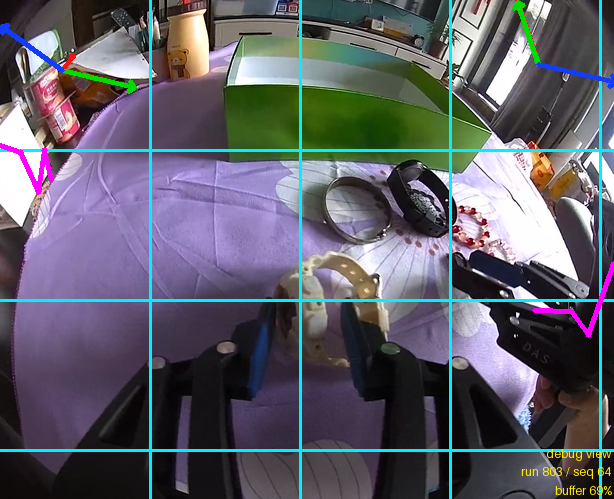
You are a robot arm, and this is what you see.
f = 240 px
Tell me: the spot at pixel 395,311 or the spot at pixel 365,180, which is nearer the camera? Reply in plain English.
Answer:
Between the spot at pixel 365,180 and the spot at pixel 395,311, the nearer to the camera turns out to be the spot at pixel 395,311.
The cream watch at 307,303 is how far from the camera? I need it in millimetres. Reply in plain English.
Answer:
Relative to the camera, the cream watch at 307,303 sits at a depth of 101 millimeters.
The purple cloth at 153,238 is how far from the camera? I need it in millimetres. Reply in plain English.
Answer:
The camera is separated from the purple cloth at 153,238 by 142 millimeters.
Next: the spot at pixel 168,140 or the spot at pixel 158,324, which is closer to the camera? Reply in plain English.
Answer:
In the depth comparison of the spot at pixel 168,140 and the spot at pixel 158,324, the closer one is the spot at pixel 158,324.
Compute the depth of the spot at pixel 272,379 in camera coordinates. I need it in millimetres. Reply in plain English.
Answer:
The distance between the lens and the spot at pixel 272,379 is 117 millimeters.
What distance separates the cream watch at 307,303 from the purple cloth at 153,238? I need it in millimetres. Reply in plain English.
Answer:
The distance of the cream watch at 307,303 from the purple cloth at 153,238 is about 121 millimeters.
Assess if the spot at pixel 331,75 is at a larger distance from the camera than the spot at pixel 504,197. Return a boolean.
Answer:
true
